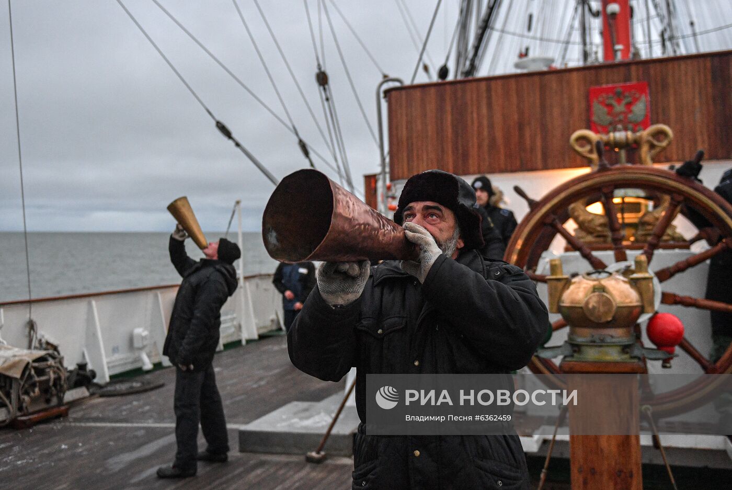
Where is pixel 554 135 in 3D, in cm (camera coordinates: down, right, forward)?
(-102, 175, 589)

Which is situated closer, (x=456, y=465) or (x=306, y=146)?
(x=456, y=465)

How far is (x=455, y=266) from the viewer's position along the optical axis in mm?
1388

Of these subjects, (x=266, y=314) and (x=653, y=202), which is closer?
(x=653, y=202)

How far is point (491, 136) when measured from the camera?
6039 mm

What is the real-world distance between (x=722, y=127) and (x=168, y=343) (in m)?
4.90

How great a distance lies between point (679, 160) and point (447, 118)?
211 cm

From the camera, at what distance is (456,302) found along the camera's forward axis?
1.38 metres

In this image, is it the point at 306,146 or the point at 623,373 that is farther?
the point at 306,146

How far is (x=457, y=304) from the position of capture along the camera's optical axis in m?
1.38

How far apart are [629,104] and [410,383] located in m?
4.94

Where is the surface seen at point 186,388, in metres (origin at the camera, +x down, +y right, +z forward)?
(0.87, -1.09, 3.84)

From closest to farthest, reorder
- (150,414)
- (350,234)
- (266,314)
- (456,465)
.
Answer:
(350,234)
(456,465)
(150,414)
(266,314)

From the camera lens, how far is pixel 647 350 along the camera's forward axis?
236cm

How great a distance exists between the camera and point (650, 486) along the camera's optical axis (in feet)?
11.3

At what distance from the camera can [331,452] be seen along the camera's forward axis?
403 cm

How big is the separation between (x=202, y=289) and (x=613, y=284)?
8.34ft

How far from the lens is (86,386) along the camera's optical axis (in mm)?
6105

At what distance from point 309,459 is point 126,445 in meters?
1.47

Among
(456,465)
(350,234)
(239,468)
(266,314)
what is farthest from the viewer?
(266,314)

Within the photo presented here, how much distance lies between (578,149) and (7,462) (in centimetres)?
408

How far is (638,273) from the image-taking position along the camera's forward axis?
96.0 inches

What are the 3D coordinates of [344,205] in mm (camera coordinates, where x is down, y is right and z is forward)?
(-74, -39, 1181)
